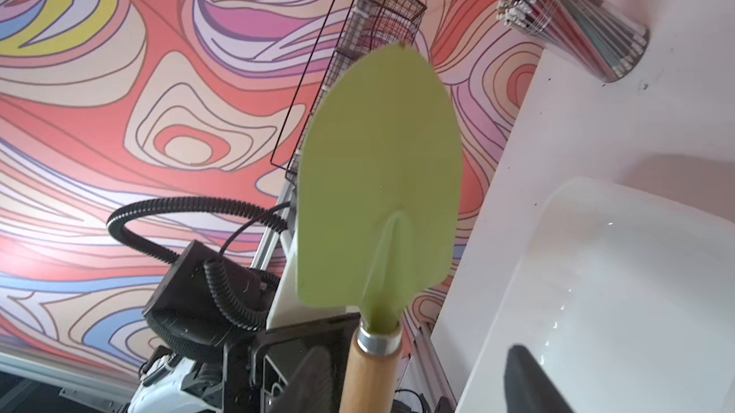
How far must you still advance to be level with the yellow handle located at (361, 406)?
(A) 29 mm
(B) 47 mm
A

left or right to line up w/ the yellow handle located at (361, 406)?
(A) left
(B) right
A

need to line up on the green blade located at (383, 154), how much each way
(A) left 13 mm, down 24 mm
(B) left 13 mm, up 24 mm
B

